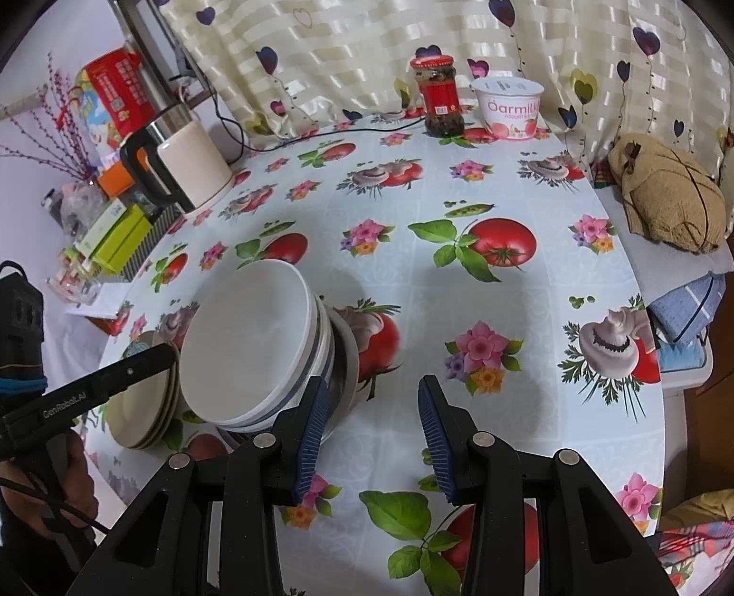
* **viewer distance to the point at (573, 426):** 15cm.
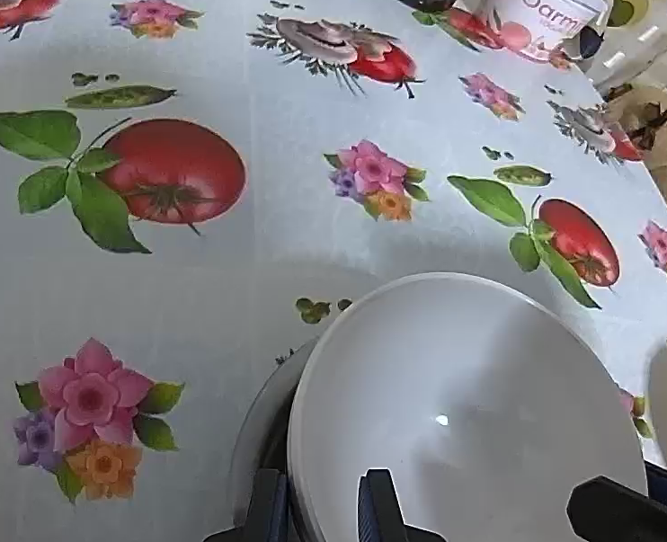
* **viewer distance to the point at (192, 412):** 18cm.
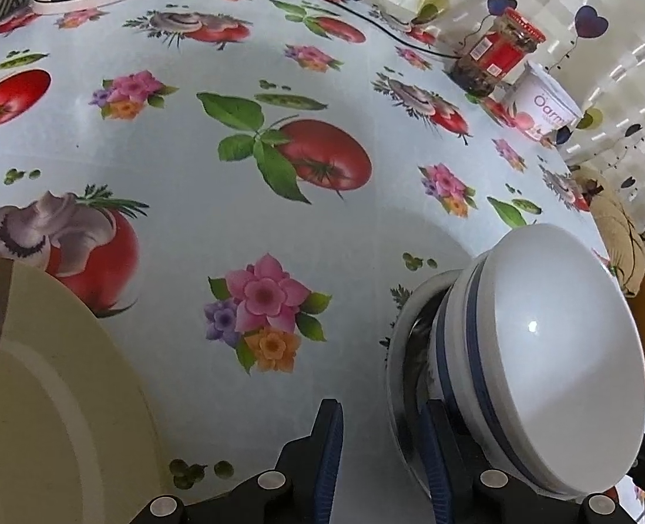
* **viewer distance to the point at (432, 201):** 25cm.
